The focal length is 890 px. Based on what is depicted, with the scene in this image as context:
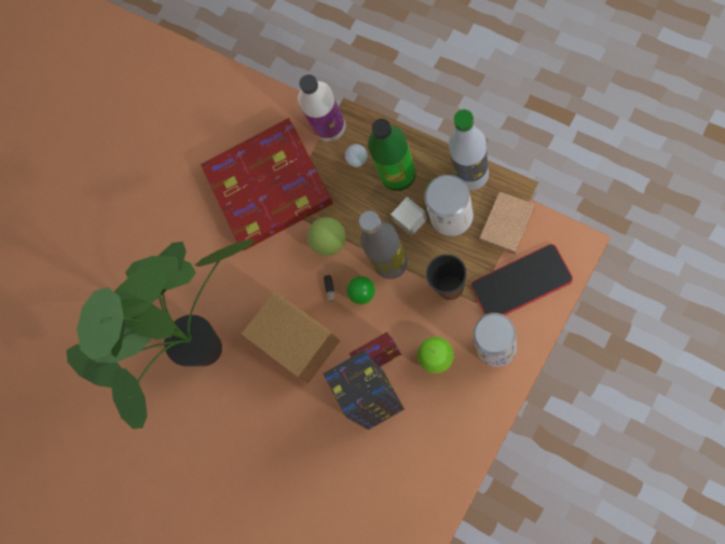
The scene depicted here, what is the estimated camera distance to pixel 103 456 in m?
1.55

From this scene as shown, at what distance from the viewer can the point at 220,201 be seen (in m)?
1.60

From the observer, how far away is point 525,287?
1.49m

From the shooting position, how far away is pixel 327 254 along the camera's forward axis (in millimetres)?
1535

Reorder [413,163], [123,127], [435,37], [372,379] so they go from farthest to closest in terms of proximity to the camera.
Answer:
[435,37] > [123,127] > [413,163] > [372,379]

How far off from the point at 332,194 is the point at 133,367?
0.47 m

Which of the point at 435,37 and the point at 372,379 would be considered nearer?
the point at 372,379

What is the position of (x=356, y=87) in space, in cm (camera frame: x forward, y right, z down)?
(238.2, -1.6, -49.1)

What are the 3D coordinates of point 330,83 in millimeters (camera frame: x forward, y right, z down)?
(2399, -85, -506)

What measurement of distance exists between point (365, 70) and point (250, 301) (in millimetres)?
1027

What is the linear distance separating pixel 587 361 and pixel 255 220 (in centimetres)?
93.2

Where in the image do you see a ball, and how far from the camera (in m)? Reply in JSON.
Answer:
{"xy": [360, 290], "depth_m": 1.497}

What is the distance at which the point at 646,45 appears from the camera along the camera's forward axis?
2.27 meters

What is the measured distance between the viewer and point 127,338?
1.33 metres

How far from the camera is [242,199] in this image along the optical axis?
5.238ft

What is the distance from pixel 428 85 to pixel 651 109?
22.42 inches

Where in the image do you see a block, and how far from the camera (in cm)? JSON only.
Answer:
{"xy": [409, 216], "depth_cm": 152.3}

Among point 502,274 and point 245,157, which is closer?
point 502,274

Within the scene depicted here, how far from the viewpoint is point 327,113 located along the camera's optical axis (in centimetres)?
153.3

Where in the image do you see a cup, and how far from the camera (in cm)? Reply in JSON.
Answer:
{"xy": [447, 275], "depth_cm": 152.3}
